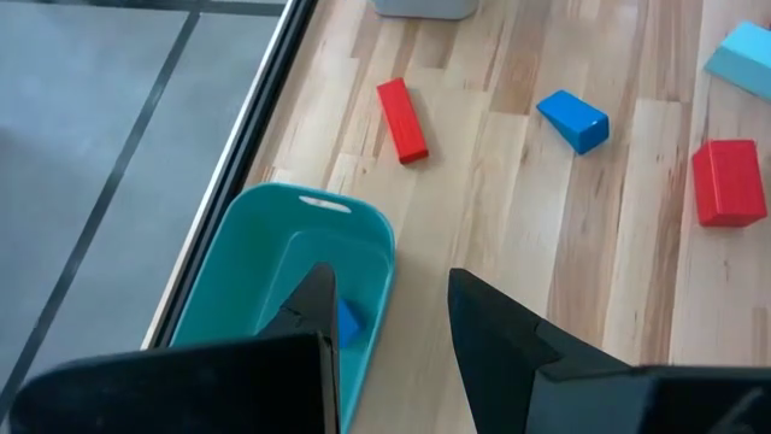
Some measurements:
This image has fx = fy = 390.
Input: From the camera's angle, does the red block at (x=727, y=168) head right if it's pushed away from the blue block at (x=580, y=121)?
A) no
B) yes
Output: B)
Input: If something is placed just right of the blue block at (x=580, y=121) in the picture, is it on the side of the blue block at (x=580, y=121) that faces the red block at (x=727, y=168)?
A) yes
B) no
Output: A)
